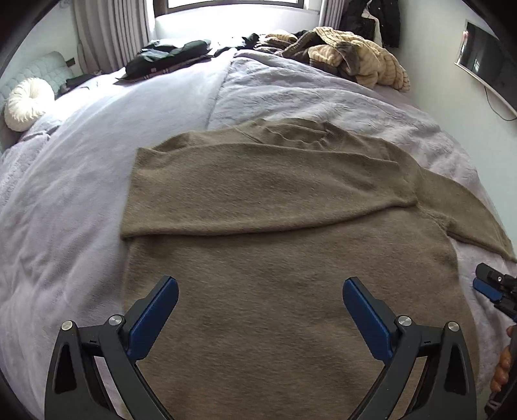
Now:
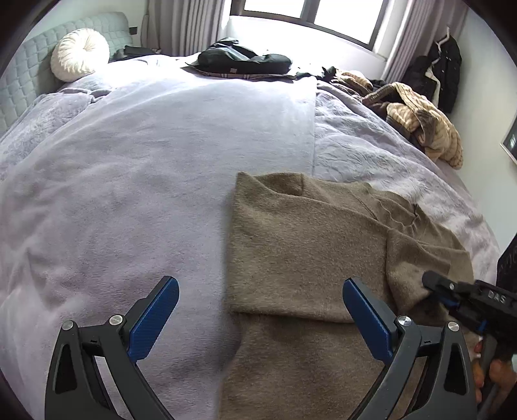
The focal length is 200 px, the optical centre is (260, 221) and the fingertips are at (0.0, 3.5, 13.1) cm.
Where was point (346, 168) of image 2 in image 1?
[240, 113]
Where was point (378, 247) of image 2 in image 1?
[261, 165]
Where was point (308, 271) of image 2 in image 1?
[179, 199]
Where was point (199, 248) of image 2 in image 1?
[114, 208]
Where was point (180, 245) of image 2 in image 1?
[101, 210]
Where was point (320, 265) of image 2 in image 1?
[190, 192]
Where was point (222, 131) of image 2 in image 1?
[135, 124]
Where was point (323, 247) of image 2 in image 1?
[194, 179]
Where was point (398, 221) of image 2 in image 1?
[297, 140]
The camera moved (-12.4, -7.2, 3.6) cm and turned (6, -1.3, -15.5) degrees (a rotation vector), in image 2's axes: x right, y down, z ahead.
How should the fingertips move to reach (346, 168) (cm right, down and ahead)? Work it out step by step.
In image 1: (240, 113)
Lens distortion: too large to triangulate
Estimated depth ≈ 30.9 cm
Right of the camera ≈ 14.6 cm
Down from the camera ≈ -8.9 cm
From the fingertips = (right, down, depth) - fingertips = (14.6, -8.9, 30.9) - (0.0, 3.5, 13.1) = (14.6, -12.4, 17.8) cm
If I closed now, would that point be between the fingertips? no
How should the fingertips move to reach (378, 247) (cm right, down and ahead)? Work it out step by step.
In image 1: (261, 165)
Lens distortion: too large to triangulate
Estimated depth ≈ 21.5 cm
Right of the camera ≈ 14.6 cm
Down from the camera ≈ 3.3 cm
From the fingertips = (right, down, depth) - fingertips = (14.6, 3.3, 21.5) - (0.0, 3.5, 13.1) = (14.6, -0.2, 8.4) cm
If I closed now, would that point be between the fingertips? no
